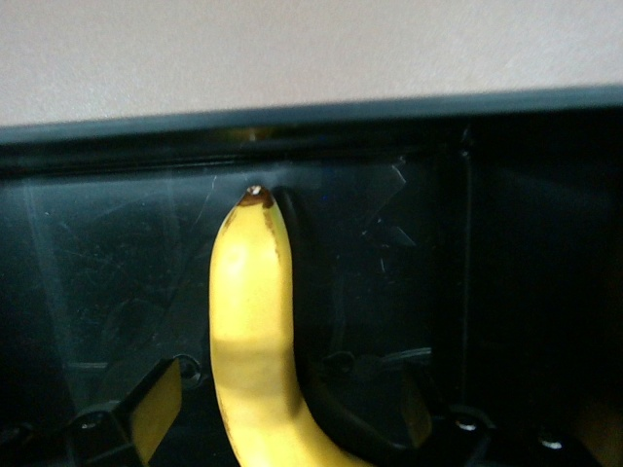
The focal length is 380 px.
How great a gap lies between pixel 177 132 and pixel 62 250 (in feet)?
0.486

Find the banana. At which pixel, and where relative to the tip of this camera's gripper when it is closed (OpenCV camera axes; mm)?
[249,321], offset (-16, -29, -14)

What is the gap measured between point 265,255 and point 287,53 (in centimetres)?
9.1

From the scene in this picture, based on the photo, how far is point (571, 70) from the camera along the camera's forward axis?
16.3 cm

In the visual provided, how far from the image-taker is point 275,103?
172 mm

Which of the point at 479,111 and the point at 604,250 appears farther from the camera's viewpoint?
the point at 604,250

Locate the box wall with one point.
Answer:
(311, 130)

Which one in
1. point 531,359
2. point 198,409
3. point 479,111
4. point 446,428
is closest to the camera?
point 479,111

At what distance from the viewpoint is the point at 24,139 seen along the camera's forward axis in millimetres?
85

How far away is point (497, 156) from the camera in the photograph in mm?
156

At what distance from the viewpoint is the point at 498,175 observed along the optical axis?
15.6 cm

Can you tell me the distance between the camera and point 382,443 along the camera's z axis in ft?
0.682

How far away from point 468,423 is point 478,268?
0.090 metres

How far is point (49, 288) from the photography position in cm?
20.0

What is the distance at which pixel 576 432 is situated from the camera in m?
0.128

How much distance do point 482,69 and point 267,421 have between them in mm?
179

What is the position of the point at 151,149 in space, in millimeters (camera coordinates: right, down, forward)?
(-57, -31, 130)

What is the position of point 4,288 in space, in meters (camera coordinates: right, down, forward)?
(-0.167, 0.027, 0.201)

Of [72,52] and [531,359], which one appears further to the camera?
[72,52]
